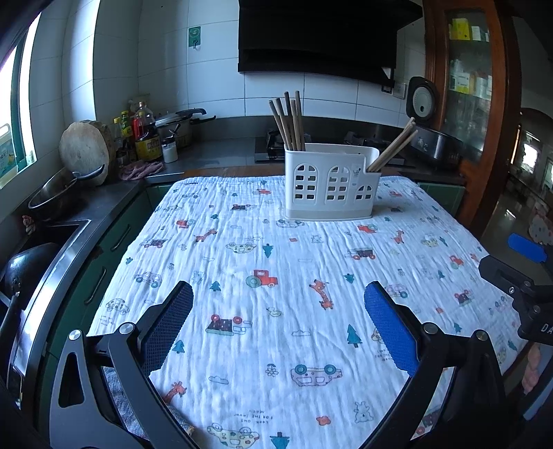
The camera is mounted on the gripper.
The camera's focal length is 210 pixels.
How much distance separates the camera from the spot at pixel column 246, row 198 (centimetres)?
Somewhere near 50.6 centimetres.

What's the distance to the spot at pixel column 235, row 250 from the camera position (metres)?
Roughly 0.350 metres from the viewpoint.

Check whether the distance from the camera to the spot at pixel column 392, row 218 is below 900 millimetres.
Yes

